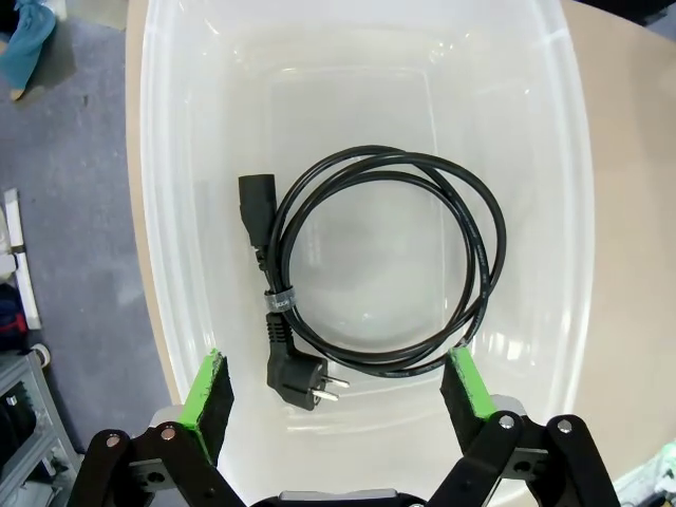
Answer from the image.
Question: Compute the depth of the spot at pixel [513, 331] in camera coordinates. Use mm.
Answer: 237 mm

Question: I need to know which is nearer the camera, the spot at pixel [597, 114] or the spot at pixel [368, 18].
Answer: The spot at pixel [368, 18]

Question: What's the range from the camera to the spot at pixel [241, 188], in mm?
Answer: 229 mm

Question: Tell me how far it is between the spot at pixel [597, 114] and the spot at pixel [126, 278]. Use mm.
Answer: 1236 mm

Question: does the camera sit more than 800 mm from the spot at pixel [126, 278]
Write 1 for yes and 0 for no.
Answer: 1

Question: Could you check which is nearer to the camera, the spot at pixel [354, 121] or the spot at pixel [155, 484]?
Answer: The spot at pixel [155, 484]

